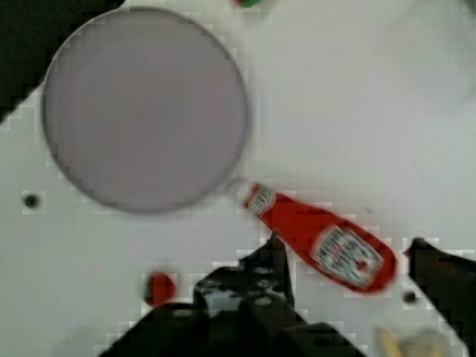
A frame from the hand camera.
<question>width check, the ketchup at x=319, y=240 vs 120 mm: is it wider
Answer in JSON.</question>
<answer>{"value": false}</answer>
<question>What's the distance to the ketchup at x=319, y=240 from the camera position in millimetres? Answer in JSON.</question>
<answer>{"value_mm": 497}</answer>
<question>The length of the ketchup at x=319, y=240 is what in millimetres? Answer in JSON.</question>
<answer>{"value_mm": 183}</answer>
